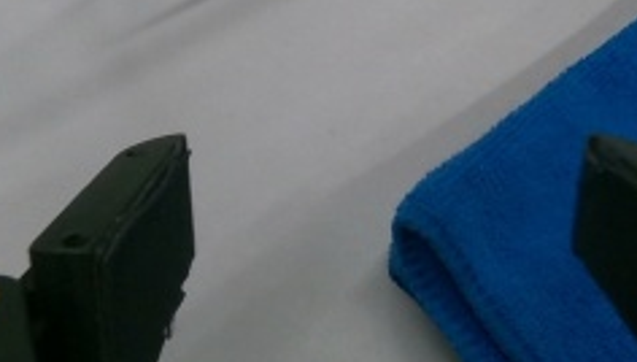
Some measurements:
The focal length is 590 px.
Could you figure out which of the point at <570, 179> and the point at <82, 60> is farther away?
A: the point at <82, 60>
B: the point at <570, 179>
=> A: the point at <82, 60>
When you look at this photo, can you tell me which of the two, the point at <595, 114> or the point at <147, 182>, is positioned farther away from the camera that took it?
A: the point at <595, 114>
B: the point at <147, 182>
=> A: the point at <595, 114>
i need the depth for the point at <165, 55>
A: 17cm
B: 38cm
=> A: 17cm
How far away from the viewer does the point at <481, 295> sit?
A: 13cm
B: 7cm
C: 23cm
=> A: 13cm
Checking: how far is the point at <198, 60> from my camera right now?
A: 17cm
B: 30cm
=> A: 17cm
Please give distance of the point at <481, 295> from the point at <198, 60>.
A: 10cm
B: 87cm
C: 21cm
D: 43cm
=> A: 10cm
